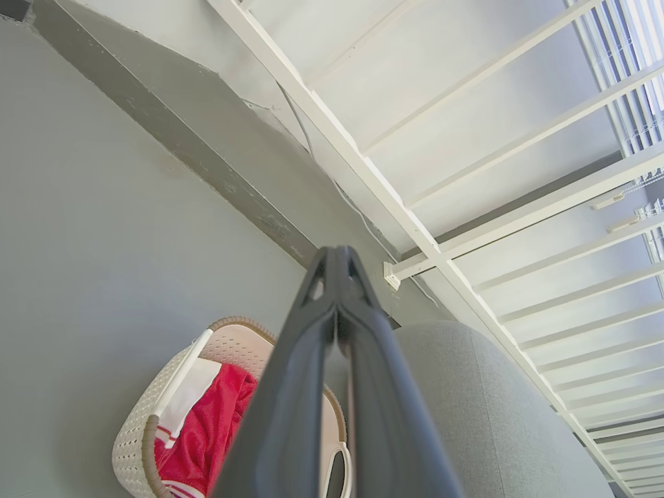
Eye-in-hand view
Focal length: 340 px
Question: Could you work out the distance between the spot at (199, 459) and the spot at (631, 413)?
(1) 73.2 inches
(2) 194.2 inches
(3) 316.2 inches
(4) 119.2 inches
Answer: 1

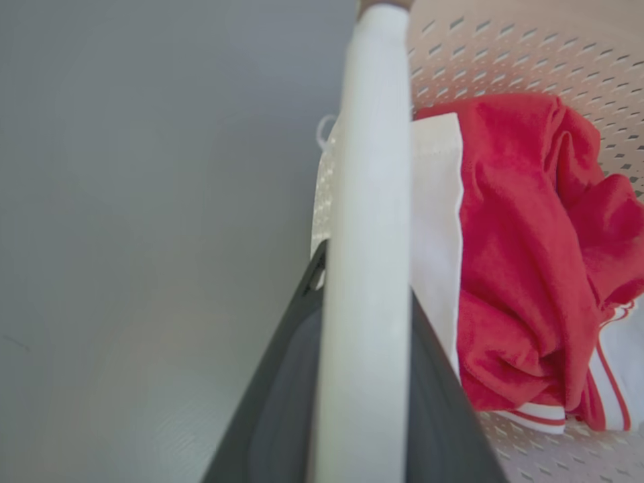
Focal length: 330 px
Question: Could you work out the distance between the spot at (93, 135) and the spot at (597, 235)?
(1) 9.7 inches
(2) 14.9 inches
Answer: 1

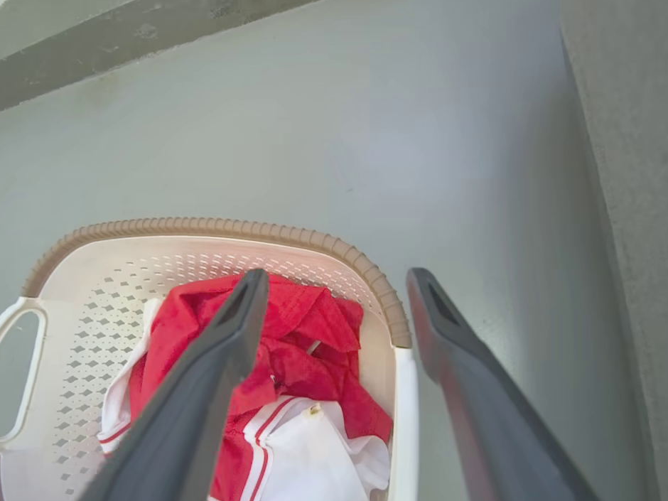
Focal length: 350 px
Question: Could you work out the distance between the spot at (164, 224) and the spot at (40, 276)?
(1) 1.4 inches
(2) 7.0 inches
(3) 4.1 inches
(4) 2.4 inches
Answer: 3

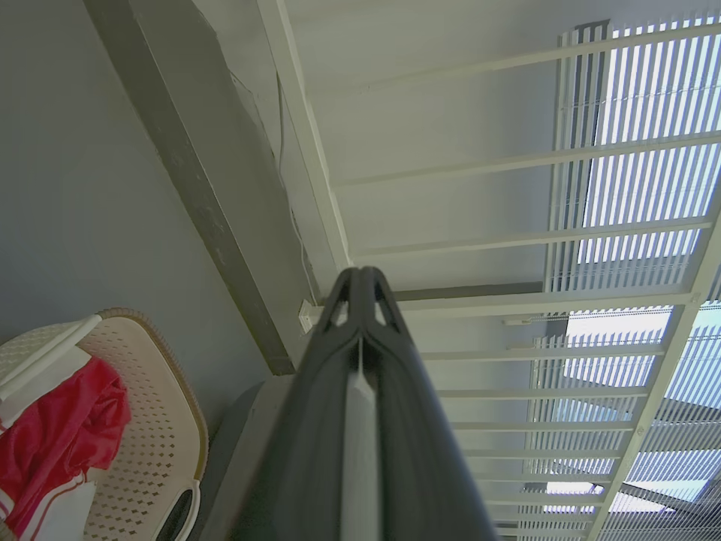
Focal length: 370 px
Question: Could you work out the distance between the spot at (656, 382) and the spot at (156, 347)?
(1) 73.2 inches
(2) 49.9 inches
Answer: 2

